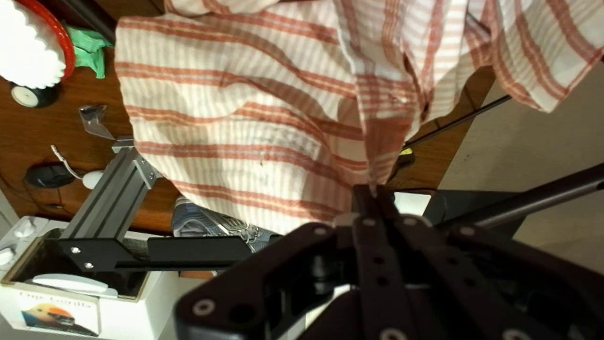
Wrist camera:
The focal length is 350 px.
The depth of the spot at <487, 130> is 1.50 m.
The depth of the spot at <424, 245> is 0.11 m.
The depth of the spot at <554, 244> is 2.04 m.
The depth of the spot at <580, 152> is 1.55 m.
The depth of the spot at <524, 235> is 2.00 m.
